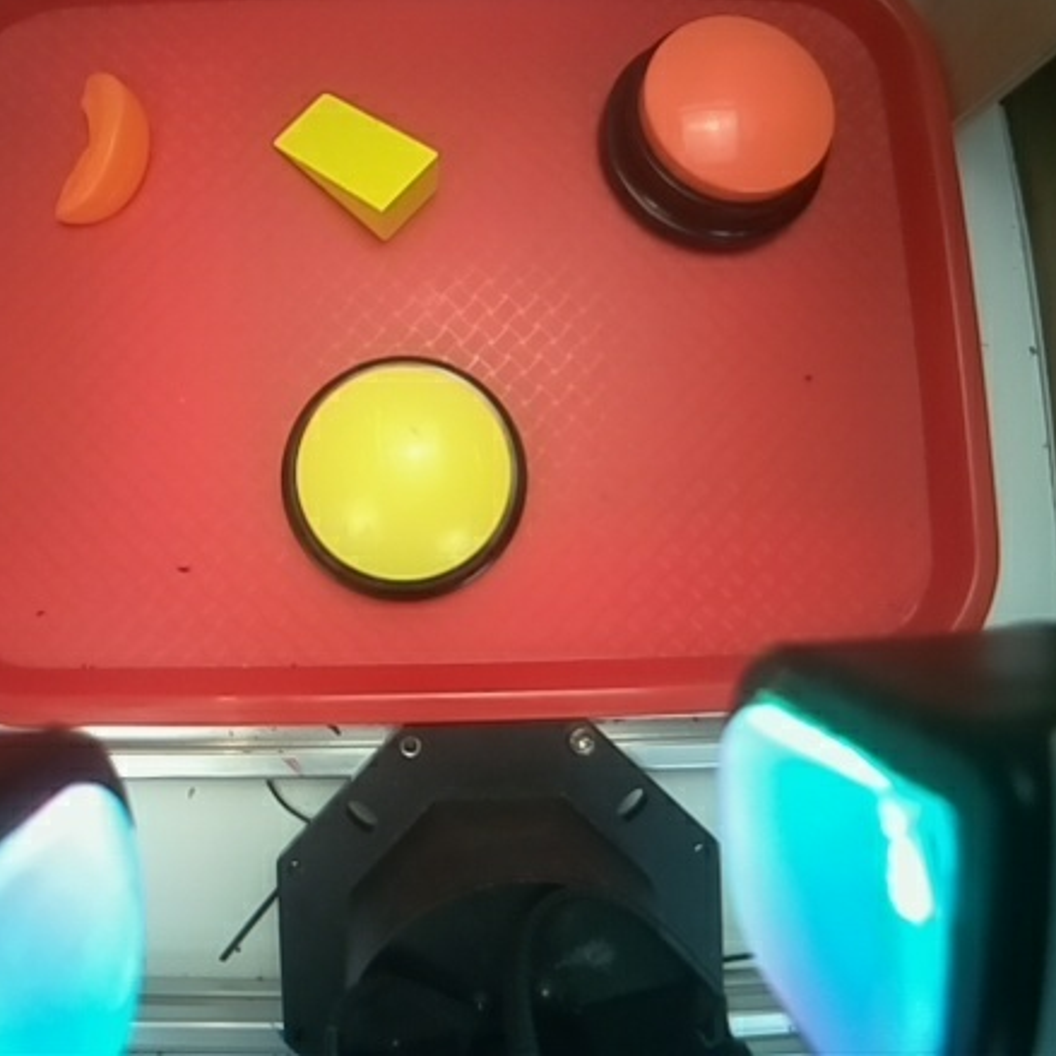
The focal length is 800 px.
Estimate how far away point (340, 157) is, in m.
0.284
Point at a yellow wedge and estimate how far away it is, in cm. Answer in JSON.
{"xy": [359, 159], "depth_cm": 28.1}
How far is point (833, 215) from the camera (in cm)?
30.3
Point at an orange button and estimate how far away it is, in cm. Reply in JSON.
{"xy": [734, 119], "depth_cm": 26.7}
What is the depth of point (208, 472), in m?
0.292
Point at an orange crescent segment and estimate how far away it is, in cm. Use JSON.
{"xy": [102, 150], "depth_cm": 28.4}
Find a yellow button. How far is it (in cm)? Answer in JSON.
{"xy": [402, 475], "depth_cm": 25.7}
